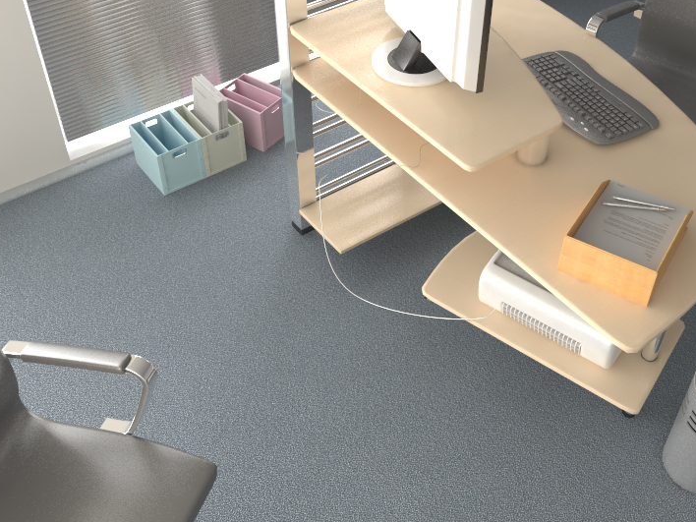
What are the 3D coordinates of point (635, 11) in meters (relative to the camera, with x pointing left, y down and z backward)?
(-1.06, -0.92, -3.12)

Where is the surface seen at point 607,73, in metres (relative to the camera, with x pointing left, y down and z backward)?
(-0.82, -0.59, -2.69)

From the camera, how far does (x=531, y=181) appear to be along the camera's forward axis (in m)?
2.33

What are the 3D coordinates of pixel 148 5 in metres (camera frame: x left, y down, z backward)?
(0.77, -0.99, -3.35)

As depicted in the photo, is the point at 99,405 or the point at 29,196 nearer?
the point at 99,405

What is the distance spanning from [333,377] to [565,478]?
30.3 inches

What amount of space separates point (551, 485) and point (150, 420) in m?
1.20

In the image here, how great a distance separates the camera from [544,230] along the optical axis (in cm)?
220

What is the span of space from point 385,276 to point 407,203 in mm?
283

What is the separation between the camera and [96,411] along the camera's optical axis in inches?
107

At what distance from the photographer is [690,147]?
2427mm

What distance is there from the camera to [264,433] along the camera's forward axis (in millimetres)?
2658

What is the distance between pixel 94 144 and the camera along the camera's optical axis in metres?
3.56

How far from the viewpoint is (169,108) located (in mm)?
3731

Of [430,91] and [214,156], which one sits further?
[214,156]

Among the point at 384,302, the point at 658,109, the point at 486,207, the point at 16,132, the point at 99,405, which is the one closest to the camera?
the point at 486,207

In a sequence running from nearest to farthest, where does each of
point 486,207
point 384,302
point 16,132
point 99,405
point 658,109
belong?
point 486,207
point 658,109
point 99,405
point 384,302
point 16,132

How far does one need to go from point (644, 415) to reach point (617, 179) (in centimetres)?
80

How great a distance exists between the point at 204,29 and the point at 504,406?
6.45 feet

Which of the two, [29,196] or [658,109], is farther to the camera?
[29,196]

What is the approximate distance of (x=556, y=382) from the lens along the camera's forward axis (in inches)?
109

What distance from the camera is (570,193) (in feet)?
7.54

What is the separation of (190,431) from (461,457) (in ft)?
2.67
